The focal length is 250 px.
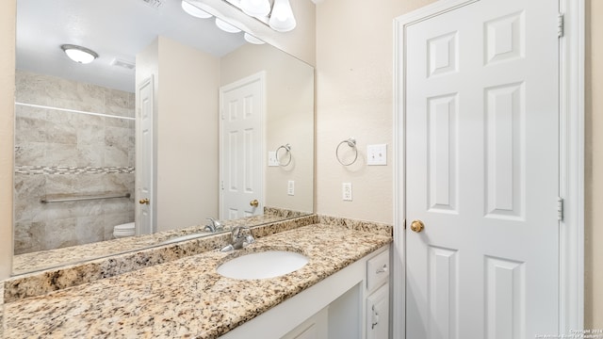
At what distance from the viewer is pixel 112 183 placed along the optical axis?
942 millimetres

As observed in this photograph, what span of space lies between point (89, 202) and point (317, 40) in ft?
5.44

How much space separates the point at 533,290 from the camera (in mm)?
1067

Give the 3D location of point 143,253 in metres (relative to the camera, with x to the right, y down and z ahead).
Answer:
(-0.62, 0.33, 0.97)

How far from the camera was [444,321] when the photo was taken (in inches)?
50.4

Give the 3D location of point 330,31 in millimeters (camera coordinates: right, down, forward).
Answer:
(202, -969, 1739)

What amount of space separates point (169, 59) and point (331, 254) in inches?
45.8

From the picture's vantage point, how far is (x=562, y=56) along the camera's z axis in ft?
3.28

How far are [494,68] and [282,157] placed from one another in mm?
1215

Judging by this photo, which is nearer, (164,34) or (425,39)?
(164,34)

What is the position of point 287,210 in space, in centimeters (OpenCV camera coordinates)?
(-9, 28, 167)

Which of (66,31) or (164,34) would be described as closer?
(66,31)

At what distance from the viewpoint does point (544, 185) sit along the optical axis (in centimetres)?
104

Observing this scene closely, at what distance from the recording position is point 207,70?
4.13 ft

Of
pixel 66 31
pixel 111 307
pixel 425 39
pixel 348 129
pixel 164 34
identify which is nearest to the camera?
pixel 111 307

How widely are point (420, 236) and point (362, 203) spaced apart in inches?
14.8

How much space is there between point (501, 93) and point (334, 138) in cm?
90

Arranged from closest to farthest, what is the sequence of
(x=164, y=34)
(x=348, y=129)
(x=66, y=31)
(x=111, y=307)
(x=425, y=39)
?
(x=111, y=307), (x=66, y=31), (x=164, y=34), (x=425, y=39), (x=348, y=129)

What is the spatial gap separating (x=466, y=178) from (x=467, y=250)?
0.36 meters

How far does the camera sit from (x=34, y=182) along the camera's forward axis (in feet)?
2.58

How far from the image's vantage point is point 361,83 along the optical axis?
1.58 metres

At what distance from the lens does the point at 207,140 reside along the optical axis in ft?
4.14
